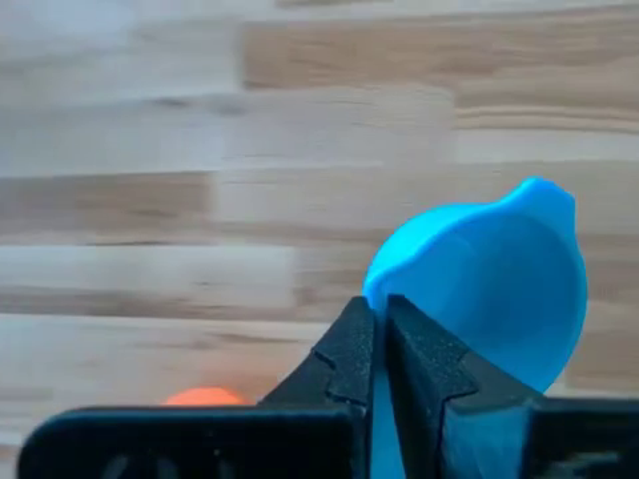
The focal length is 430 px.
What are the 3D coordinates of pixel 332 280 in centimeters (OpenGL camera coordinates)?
(0.7, -2.3, -24.4)

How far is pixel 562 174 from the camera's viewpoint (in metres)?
0.217

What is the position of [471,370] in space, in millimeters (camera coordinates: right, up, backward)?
(24, -21, -67)

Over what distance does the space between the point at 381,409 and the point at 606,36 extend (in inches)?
8.75

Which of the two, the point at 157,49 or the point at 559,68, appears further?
the point at 157,49

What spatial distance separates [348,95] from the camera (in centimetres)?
23.7

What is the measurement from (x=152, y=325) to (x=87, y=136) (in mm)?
122

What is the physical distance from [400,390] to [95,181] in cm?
25.1

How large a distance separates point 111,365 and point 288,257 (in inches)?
5.31

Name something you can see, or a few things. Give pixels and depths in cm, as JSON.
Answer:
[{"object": "teal cup", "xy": [489, 288], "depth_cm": 12.4}]

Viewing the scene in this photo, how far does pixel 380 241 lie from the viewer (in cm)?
23.8

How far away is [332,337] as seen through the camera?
0.264 feet

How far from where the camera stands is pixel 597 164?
0.213 meters

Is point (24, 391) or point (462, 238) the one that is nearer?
point (462, 238)

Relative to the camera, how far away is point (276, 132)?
9.67 inches

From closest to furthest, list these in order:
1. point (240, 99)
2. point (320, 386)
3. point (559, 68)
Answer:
1. point (320, 386)
2. point (559, 68)
3. point (240, 99)

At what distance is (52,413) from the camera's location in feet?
0.938

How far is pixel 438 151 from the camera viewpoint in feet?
0.750
